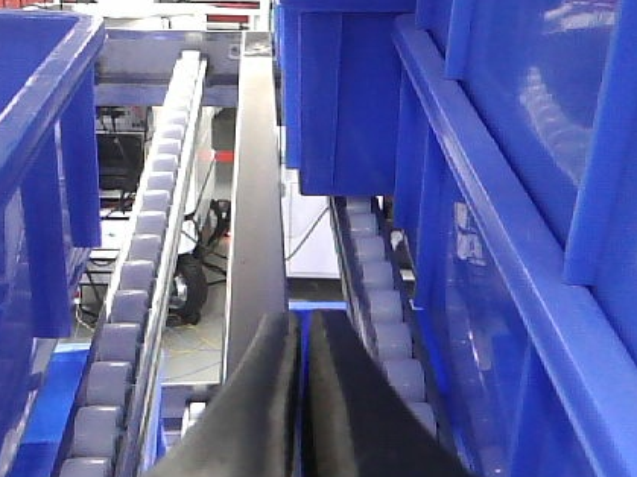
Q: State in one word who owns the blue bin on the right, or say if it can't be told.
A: Unknown
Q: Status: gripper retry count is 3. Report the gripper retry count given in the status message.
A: 3 retries
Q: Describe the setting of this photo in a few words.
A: An industrial or workshop space
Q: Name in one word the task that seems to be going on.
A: Picking
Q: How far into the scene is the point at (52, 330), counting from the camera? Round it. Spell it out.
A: Forty-four centimetres
